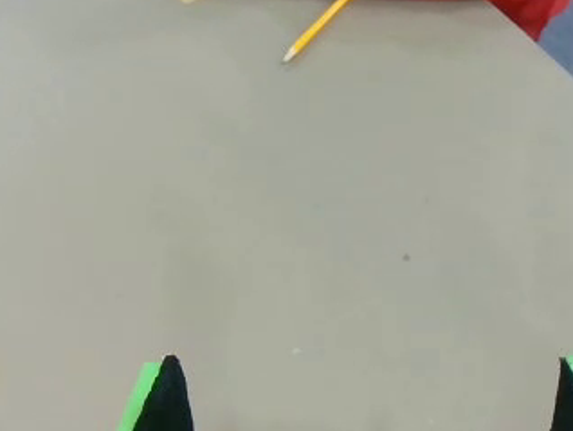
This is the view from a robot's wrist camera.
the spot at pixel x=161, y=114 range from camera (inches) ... 21.2
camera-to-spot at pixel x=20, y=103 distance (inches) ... 21.2
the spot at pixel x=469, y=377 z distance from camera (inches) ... 18.4
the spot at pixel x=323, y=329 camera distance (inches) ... 18.9
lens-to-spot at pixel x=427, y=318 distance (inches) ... 19.1
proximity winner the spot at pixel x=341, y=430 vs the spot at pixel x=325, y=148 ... spot at pixel x=341, y=430
